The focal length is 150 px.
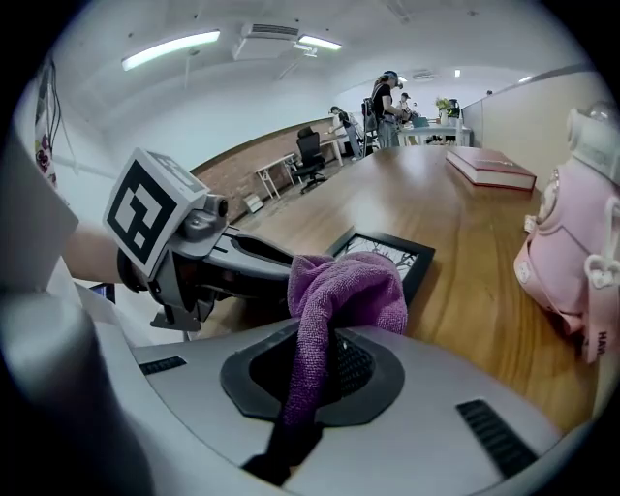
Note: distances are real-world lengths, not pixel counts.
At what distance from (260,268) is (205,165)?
10.903 ft

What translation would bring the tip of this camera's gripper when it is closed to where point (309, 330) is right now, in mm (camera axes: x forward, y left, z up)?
(-30, -2, 4)

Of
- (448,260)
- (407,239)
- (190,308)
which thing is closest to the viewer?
(190,308)

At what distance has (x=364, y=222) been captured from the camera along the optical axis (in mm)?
226

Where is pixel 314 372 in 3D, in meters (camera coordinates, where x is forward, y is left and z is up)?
(0.069, 0.002, -0.075)

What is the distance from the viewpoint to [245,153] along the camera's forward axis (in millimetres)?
2602

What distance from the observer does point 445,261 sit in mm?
127

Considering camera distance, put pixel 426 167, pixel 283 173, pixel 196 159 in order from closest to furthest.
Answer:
pixel 426 167
pixel 196 159
pixel 283 173

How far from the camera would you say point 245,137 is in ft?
8.06

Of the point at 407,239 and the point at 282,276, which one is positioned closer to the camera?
the point at 282,276

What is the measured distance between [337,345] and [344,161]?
4.67 metres

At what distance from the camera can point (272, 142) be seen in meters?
2.90

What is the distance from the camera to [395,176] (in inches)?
12.95

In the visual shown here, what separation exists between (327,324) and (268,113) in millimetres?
4072

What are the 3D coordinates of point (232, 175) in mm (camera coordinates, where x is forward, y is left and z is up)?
(2589, 1766, 1441)

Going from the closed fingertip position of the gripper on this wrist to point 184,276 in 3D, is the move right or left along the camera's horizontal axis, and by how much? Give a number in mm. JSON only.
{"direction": "left", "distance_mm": 104}

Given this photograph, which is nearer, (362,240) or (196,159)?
(362,240)

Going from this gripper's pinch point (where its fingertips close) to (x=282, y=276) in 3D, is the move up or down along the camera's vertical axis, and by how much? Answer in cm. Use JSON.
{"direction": "up", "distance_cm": 2.6}

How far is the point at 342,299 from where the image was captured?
91mm

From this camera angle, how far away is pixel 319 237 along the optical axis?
0.771 ft

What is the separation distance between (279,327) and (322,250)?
137 mm

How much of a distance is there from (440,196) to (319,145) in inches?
109.55

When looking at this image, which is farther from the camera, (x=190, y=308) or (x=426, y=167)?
(x=426, y=167)

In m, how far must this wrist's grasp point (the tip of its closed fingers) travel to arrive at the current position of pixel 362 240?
0.11

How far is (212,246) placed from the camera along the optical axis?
0.10 metres

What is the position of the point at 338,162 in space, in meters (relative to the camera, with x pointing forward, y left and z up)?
(3.972, -0.604, 2.481)

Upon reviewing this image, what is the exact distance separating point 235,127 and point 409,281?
3.68 meters
